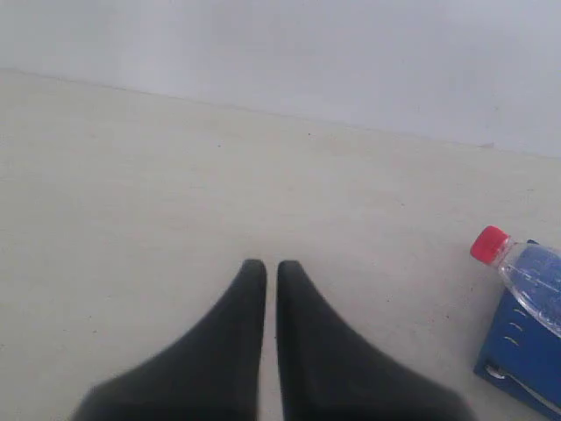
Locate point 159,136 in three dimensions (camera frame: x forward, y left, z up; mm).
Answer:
(556, 154, 70)

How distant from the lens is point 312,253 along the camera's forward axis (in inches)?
16.30

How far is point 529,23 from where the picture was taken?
0.545 meters

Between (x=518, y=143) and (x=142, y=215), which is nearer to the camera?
(x=142, y=215)

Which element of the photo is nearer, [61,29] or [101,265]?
[101,265]

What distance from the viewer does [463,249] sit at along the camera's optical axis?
1.483 ft

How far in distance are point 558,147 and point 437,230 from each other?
32.3 centimetres

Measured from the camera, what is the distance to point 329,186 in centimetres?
51.6

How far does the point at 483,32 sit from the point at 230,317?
59.0cm

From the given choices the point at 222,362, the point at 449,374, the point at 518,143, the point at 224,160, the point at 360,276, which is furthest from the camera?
the point at 518,143

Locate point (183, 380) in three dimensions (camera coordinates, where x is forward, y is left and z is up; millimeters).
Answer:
(59, 13, -26)

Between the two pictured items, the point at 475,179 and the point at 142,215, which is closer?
the point at 142,215

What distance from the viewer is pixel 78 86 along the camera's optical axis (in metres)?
0.646

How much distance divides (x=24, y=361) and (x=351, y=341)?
29.0 centimetres

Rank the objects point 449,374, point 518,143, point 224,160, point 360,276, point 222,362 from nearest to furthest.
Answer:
point 222,362 < point 449,374 < point 360,276 < point 224,160 < point 518,143

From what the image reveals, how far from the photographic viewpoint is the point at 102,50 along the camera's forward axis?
61.4cm

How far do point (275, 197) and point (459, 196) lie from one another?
23.6 cm

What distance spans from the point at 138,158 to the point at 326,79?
281 millimetres

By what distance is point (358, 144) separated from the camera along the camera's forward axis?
618 mm

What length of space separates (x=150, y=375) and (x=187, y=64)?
602mm

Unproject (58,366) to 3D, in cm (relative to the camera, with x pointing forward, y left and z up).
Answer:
(28.7, 14.5, -11.5)

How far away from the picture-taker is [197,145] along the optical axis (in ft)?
1.817

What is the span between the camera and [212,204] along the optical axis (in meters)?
0.455
